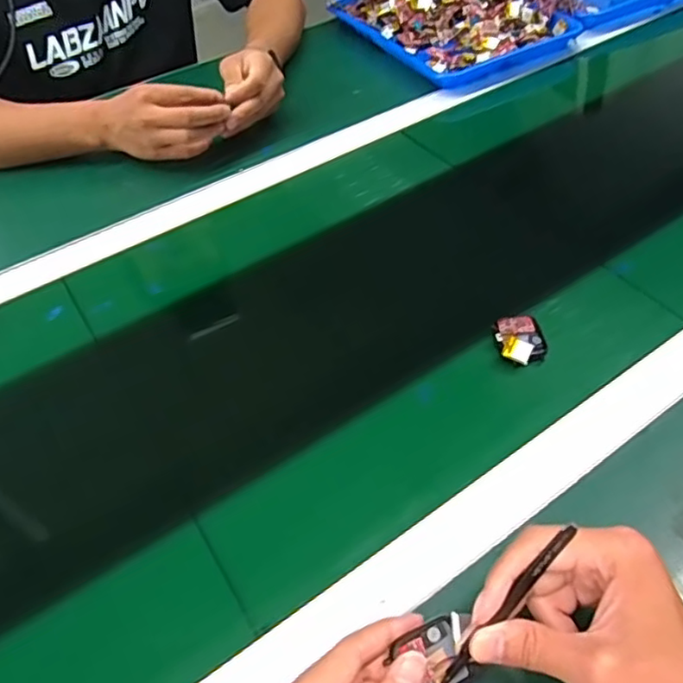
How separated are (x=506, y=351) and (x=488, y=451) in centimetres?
8.9

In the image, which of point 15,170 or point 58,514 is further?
point 58,514

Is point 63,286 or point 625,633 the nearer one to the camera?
point 625,633

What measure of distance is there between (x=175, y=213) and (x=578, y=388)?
434mm

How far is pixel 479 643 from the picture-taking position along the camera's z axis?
0.302 m

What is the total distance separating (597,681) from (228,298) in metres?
0.745

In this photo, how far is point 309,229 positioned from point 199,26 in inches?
22.46

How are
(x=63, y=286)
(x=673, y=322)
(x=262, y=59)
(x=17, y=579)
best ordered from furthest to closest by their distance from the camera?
(x=17, y=579) → (x=262, y=59) → (x=63, y=286) → (x=673, y=322)

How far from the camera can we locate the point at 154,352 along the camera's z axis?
2.976ft

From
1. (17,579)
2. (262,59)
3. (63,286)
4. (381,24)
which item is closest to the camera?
(63,286)

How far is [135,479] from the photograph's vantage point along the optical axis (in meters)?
0.898

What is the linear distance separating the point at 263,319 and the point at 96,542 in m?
0.384

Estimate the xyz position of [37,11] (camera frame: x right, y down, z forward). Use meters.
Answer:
(-0.388, -0.423, 0.796)

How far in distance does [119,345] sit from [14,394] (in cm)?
14.3

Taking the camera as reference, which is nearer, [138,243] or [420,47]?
[138,243]

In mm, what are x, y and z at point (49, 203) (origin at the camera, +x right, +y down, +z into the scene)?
(-327, -156, 702)

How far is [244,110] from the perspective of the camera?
0.683 meters

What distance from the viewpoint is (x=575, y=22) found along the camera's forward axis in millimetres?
812

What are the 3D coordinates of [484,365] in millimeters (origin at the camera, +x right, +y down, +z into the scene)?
(116, 19, 485)

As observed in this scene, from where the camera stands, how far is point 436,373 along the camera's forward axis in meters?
0.488

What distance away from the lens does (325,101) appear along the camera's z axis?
78.2 centimetres

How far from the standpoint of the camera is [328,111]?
0.764 m

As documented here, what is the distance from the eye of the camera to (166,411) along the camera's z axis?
0.913 meters
